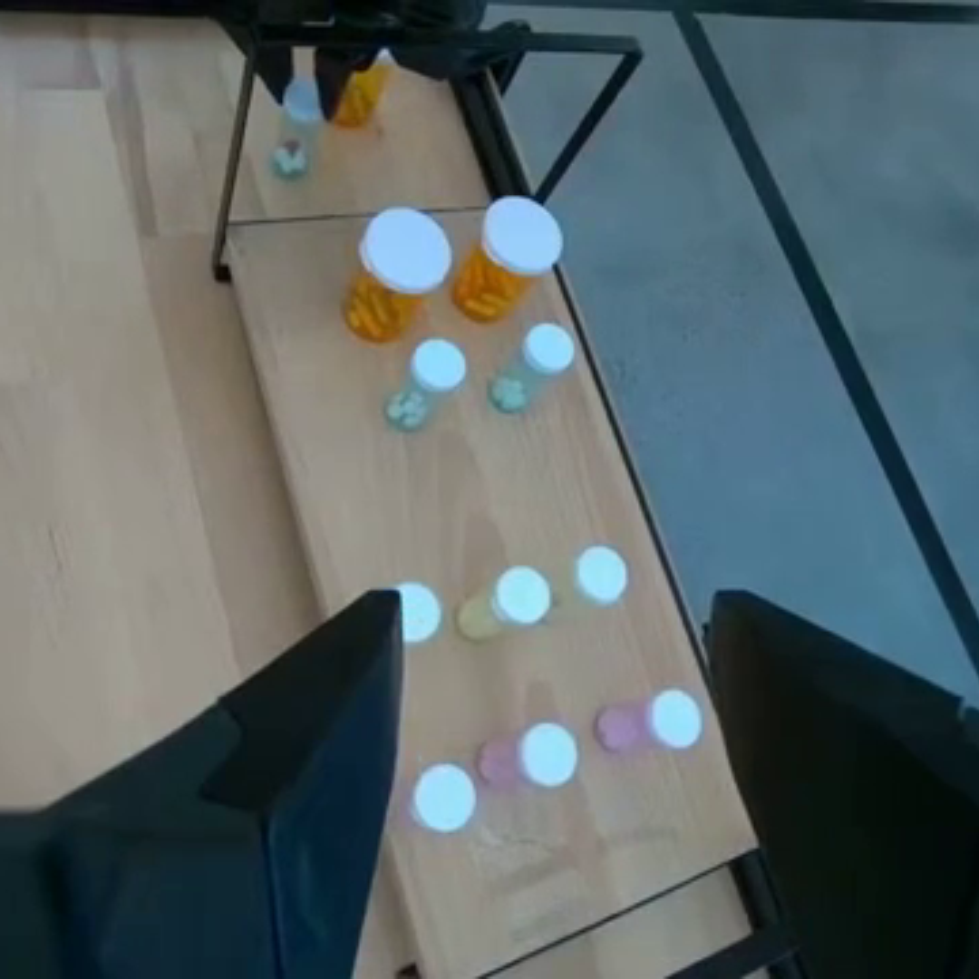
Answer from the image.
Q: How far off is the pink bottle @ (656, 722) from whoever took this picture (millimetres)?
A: Close to 403 mm.
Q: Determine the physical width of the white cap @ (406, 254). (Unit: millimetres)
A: About 46 mm, judging by the image.
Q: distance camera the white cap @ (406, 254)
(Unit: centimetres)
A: Looks like 43.9 cm.
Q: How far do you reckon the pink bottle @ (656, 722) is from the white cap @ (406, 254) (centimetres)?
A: About 25.6 cm.
